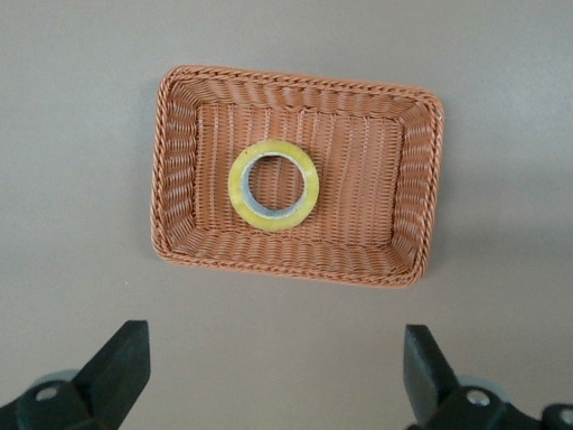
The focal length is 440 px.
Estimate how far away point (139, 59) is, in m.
0.58
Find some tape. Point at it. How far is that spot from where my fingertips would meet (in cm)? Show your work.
Where the fingertips would meet: at (278, 348), depth ≈ 16.4 cm
Tape: at (274, 185), depth ≈ 58.7 cm
Forward = object depth - fingertip depth = 58.7 - 16.4 = 42.3 cm
Right of the fingertips ≈ -3.1 cm
Down from the fingertips ≈ -6.0 cm
Distance = √(forward² + right² + down²) = √(42.3² + (-3.1)² + (-6.0)²) = 42.8 cm
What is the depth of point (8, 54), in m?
0.58
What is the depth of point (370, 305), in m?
0.60
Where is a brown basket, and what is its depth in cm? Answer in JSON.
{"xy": [174, 180], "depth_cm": 55.4}
